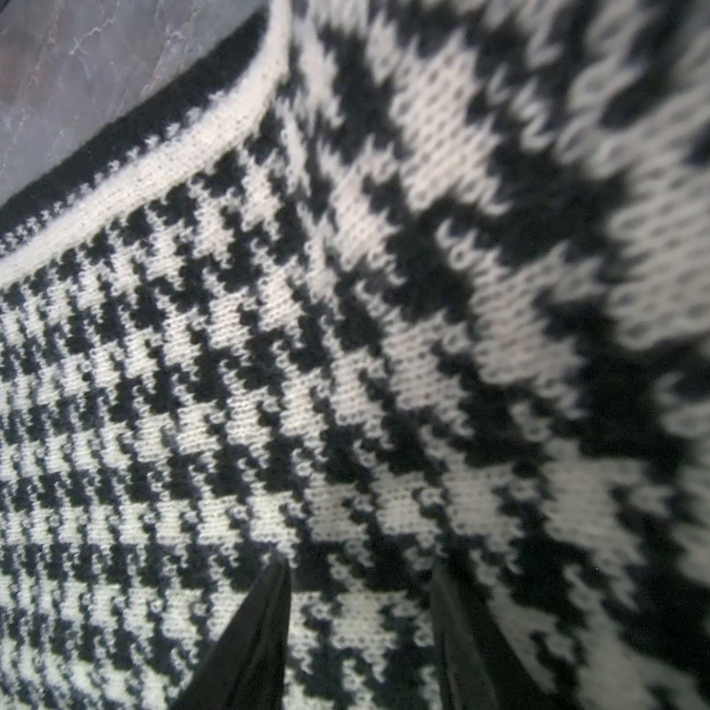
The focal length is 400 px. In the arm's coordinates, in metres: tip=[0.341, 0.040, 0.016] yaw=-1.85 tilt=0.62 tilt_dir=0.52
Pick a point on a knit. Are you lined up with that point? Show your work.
Knit: at (236, 368)
Where the gripper would land if lowered vertically: (365, 580)
Error right in the image ≈ -0.043 m
Error up in the image ≈ 0.046 m
Image right, in the arm's axes = (cos(yaw), sin(yaw)) = (cos(-1.85), sin(-1.85)) = (-0.276, -0.961)
Image up, in the arm's axes = (-sin(yaw), cos(yaw)) = (0.961, -0.276)
Move = error right × image right + error up × image up = -0.043 × (-0.276, -0.961) + 0.046 × (0.961, -0.276) = (0.056, 0.029) m
Target = tip + move = (0.341, 0.040) + (0.056, 0.029) = (0.397, 0.069) m
Distance to move = √(0.056² + 0.029²) = 0.063 m
Lined up (within 0.02 m)? 0.063 ≥ 0.02, so no
